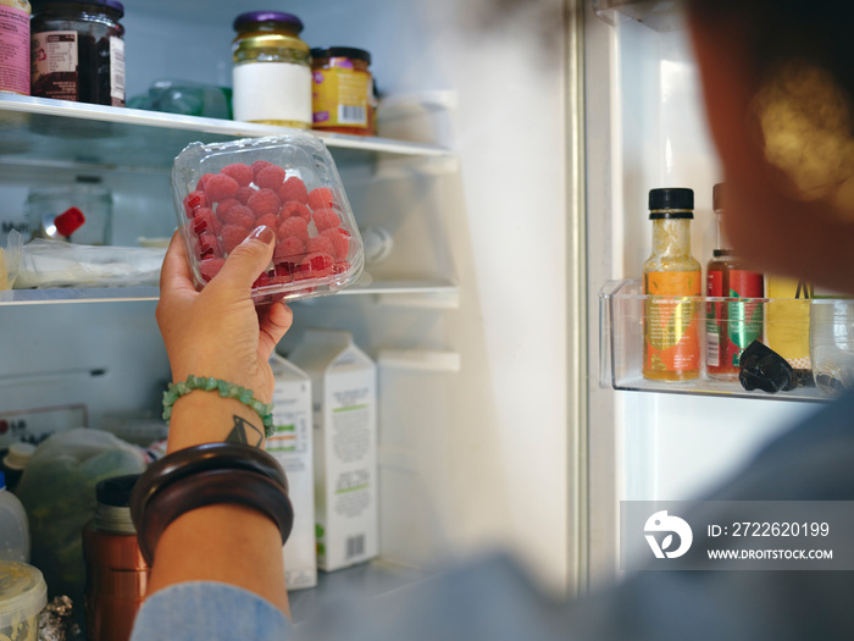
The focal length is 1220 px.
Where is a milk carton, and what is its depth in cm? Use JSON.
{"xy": [343, 447], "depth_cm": 123.9}
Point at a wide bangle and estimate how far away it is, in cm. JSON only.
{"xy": [187, 487], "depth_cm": 74.7}
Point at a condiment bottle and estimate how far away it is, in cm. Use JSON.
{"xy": [730, 313], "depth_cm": 95.0}
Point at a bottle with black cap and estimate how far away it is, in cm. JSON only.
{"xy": [672, 292], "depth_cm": 96.8}
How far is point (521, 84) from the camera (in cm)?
113.1
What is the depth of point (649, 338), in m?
0.985
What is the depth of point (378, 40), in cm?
126.3
